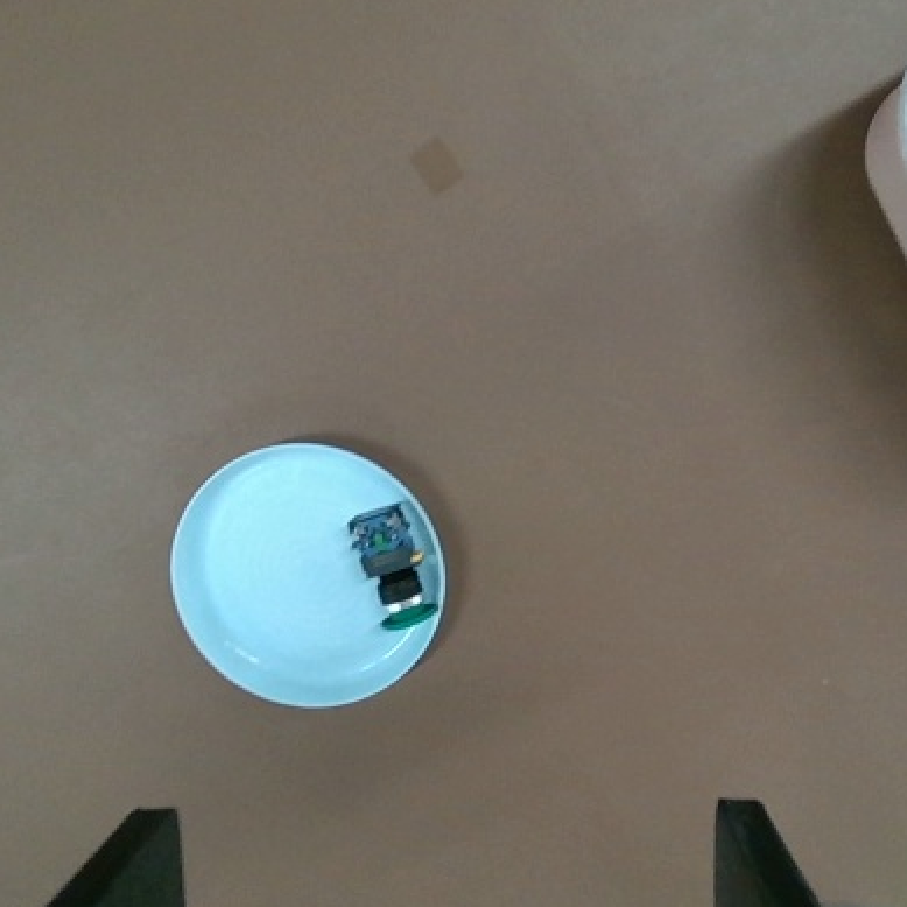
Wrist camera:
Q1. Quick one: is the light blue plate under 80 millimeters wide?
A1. No

